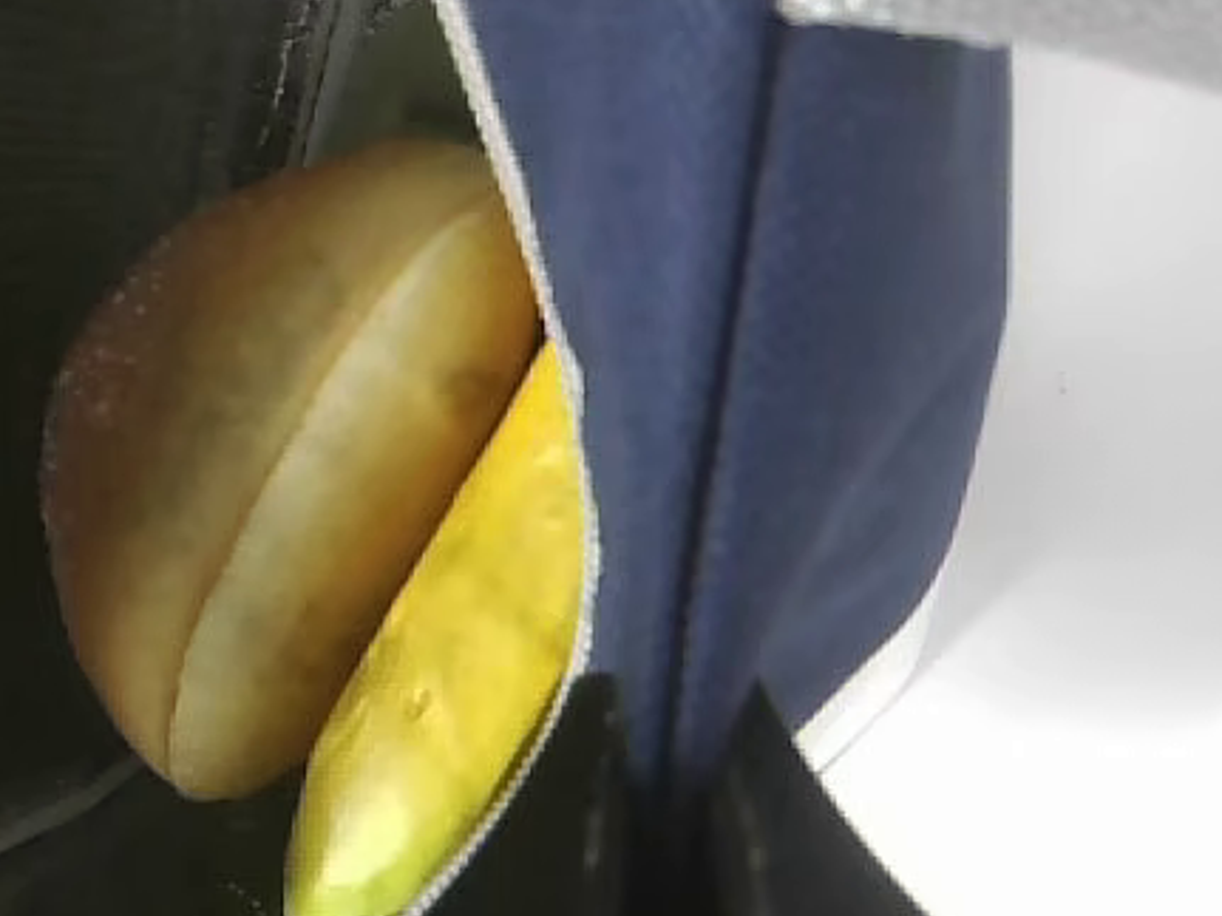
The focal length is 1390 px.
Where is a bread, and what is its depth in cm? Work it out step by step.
Position in the image: (276, 409)
Edge pixels: (104, 700), (424, 141)
Size in pixels = sqrt((424 - 104)^2 + (700 - 141)^2) = 644 px
Actual size: about 10.0 cm
Depth = focal length * actual size / size in pixels = 1390 * 10.0 / 644 = 21.6 cm
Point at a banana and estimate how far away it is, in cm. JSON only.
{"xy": [463, 665], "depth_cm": 20.2}
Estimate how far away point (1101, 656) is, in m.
0.261
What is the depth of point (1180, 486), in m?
0.253
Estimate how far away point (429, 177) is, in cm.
21.2
